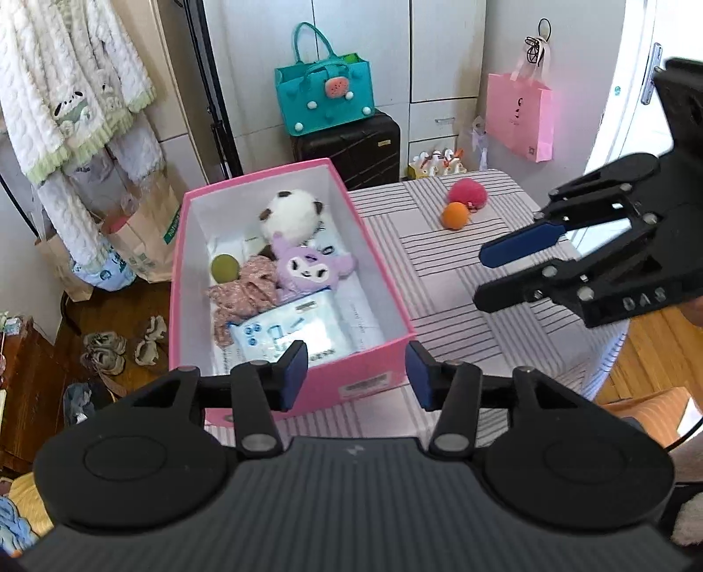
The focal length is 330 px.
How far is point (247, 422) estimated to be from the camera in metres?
0.069

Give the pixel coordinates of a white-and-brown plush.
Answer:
(288, 211)

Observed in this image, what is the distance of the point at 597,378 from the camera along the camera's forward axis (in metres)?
0.379

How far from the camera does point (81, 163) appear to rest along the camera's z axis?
609mm

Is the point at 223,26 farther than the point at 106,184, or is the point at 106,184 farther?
the point at 106,184

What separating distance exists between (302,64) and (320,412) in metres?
1.031

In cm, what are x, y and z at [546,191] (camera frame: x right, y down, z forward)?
(70.6, -29.4, 103.3)

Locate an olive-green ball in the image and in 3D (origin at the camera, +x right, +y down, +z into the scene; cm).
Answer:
[225, 269], at (-16.9, -0.2, 40.9)

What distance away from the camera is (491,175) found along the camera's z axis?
0.592m

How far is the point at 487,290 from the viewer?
0.555ft

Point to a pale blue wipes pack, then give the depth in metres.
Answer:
(299,330), 0.348 metres

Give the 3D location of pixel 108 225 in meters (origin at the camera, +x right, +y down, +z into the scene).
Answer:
(-0.897, -0.167, 0.944)

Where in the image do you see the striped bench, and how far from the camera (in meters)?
(462, 273), 0.433 meters

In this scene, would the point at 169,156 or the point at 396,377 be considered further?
the point at 169,156

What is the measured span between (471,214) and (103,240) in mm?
994

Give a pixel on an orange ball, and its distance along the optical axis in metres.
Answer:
(456, 216), 0.469 metres

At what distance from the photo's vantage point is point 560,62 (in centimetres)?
73.6

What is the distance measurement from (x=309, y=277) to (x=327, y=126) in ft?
2.539

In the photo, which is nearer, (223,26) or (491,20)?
(223,26)

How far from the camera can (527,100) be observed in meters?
0.884

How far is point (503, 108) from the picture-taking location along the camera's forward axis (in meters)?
1.012

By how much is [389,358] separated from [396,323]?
1.67 inches

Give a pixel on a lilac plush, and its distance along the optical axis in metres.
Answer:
(308, 269), 0.383 metres
